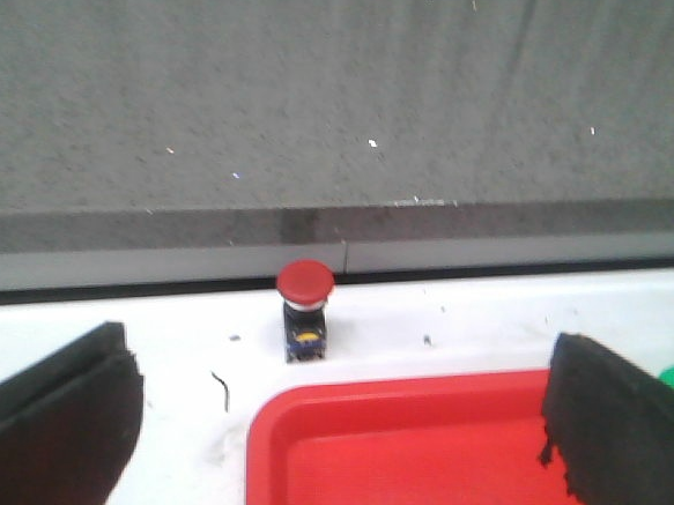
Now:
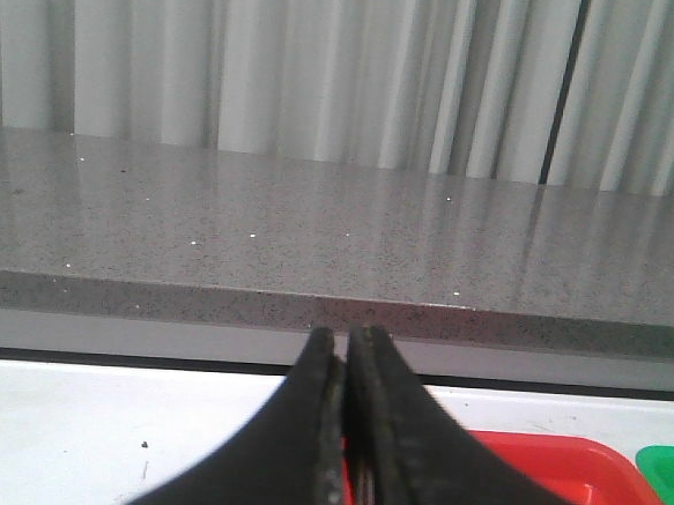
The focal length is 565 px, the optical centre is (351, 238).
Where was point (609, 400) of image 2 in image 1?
[618, 278]
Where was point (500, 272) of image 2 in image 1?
[489, 122]
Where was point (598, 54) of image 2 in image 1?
out of view
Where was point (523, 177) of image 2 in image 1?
out of view
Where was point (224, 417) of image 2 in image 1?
hidden
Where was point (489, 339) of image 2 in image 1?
[475, 233]
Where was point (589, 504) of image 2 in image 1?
hidden
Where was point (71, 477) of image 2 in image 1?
out of view
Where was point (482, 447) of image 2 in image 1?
on the gripper
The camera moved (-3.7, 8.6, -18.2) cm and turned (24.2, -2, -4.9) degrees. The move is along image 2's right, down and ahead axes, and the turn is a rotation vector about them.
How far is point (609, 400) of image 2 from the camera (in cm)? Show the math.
Same point in image 1: (618, 278)
Lens distortion: small
Corrected for the turn = (618, 278) rotated by (-24.2, 2, 4.9) degrees = (667, 574)
Parallax in y = 574 - 400 = 174 px
Pixels from centre = 574 - 238 = 336 px
Depth = (focal length * move down - pixels from centre * move ahead) / parallax = (565 * 8.6 - 336 * (-18.2)) / 174 = (4859 - (-6115.2)) / 174 = 10974.2 / 174 = 63.1 cm
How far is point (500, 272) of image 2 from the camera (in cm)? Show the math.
Same point in image 1: (489, 122)
Lens distortion: small
Corrected for the turn = (489, 122) rotated by (-24.2, 2, 4.9) degrees = (511, 378)
Parallax in y = 378 - 272 = 106 px
Pixels from centre = 378 - 238 = 140 px
Depth = (focal length * move down - pixels from centre * move ahead) / parallax = (565 * 8.6 - 140 * (-18.2)) / 106 = (4859 - (-2548)) / 106 = 7407 / 106 = 69.9 cm
